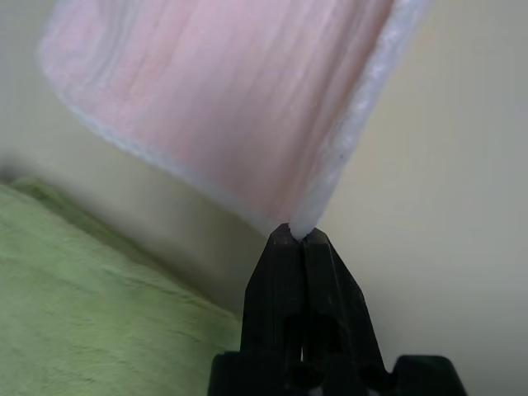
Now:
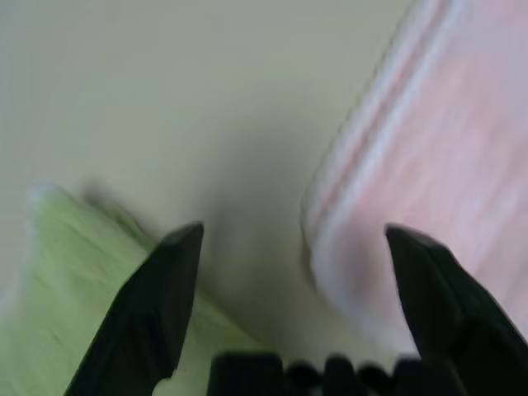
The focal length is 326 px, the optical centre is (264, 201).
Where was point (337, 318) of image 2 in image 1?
hidden
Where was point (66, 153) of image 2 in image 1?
out of view
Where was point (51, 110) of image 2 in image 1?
out of view
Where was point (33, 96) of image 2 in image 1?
out of view
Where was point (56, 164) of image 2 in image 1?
out of view
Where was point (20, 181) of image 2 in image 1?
out of view
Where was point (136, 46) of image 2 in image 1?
out of view
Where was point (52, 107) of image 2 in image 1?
out of view
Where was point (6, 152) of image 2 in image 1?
out of view
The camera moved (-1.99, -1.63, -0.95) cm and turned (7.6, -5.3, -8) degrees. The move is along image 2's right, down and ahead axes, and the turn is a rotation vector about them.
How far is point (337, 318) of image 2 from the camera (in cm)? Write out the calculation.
Same point in image 1: hidden, so can't triangulate
Estimated depth ≈ 18.4 cm
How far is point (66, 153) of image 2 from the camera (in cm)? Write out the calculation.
Same point in image 1: out of view, so can't triangulate
Estimated depth ≈ 25.3 cm
